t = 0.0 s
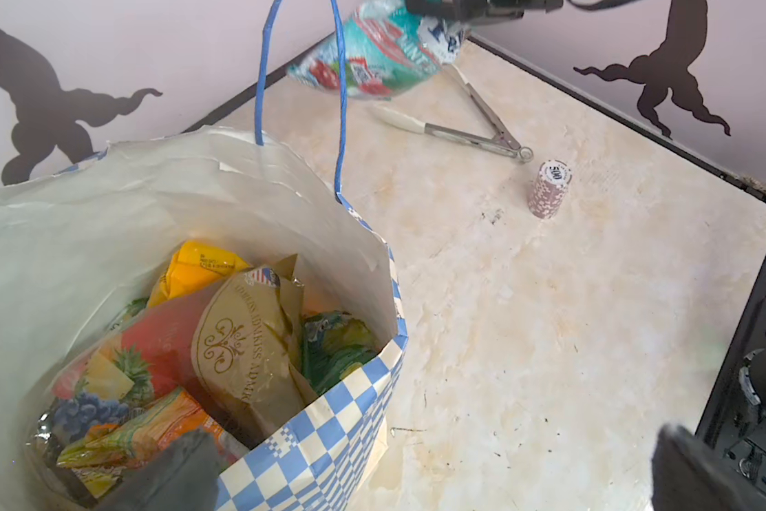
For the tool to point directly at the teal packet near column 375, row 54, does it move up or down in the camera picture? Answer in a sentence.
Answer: To point right at the teal packet near column 375, row 54, the image-frame shift for the gripper is up.
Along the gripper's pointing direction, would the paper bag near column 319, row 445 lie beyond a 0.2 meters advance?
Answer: No
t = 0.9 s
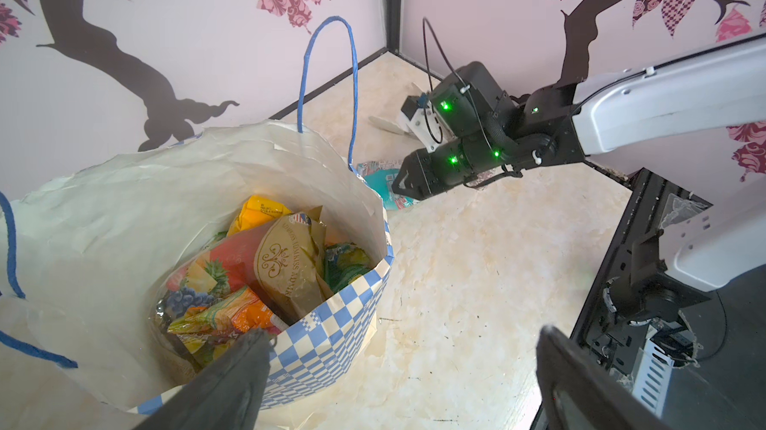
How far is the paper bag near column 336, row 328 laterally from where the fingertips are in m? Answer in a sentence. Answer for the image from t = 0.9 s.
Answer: To line the gripper up with the paper bag near column 336, row 328, it needs to move 0.050 meters to the left.
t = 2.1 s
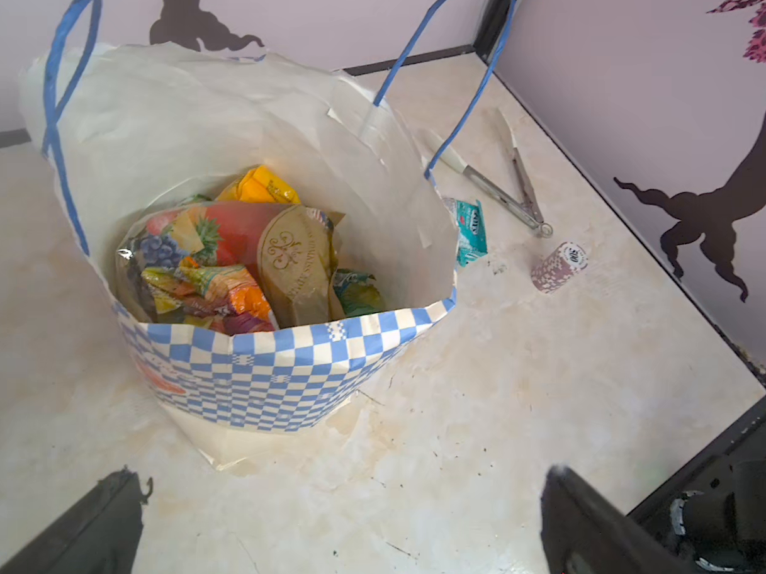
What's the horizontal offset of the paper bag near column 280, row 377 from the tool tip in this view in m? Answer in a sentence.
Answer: Measured sideways from the fingers, the position of the paper bag near column 280, row 377 is 0.032 meters to the left.
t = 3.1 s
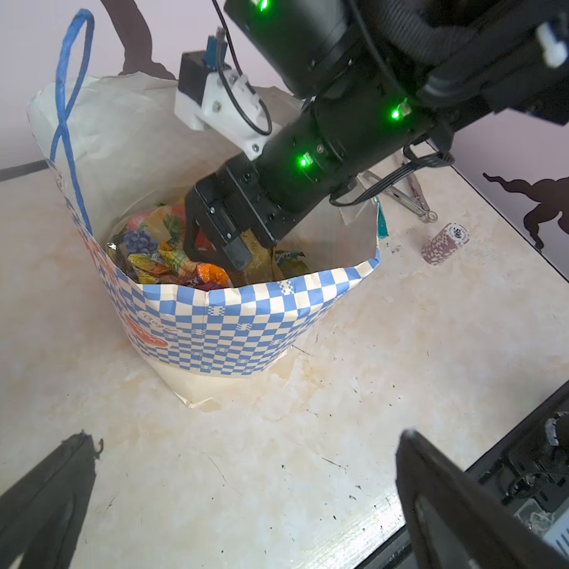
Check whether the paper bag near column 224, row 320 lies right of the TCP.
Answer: No
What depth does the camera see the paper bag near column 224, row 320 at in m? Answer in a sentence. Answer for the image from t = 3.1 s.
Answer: The z-distance from the camera to the paper bag near column 224, row 320 is 0.237 meters.
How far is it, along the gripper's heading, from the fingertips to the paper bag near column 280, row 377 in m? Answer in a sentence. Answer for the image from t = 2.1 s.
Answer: The fingertips would come level with the paper bag near column 280, row 377 after a forward move of 0.138 meters.
